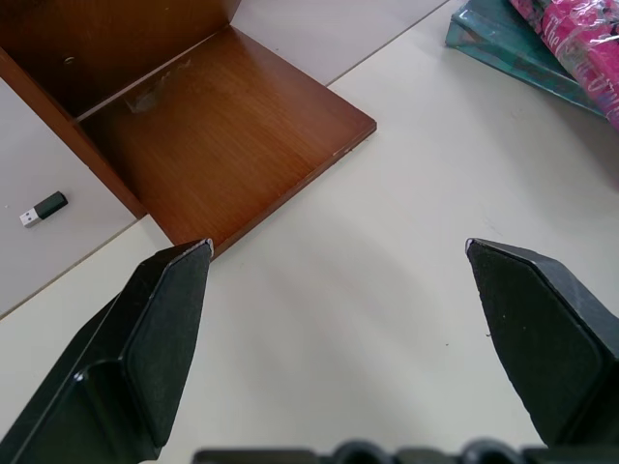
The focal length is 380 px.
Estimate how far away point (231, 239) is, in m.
0.245
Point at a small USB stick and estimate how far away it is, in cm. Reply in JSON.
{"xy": [44, 207], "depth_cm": 28.1}
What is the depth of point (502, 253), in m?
0.086
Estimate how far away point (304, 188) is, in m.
0.267
